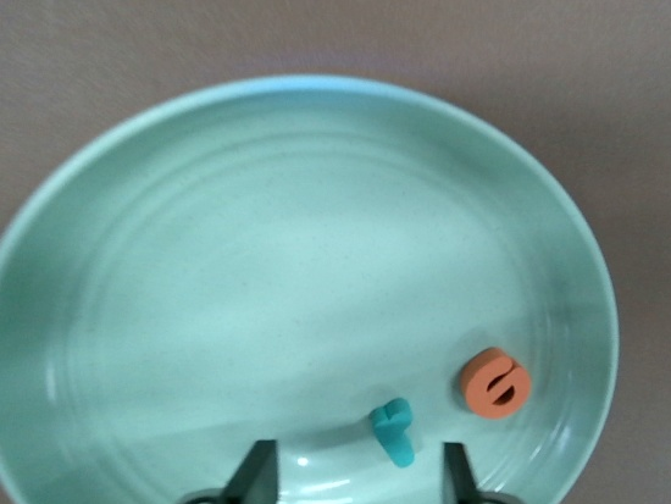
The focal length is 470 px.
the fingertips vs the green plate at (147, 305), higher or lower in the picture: lower
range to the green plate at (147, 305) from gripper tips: 8.9 cm
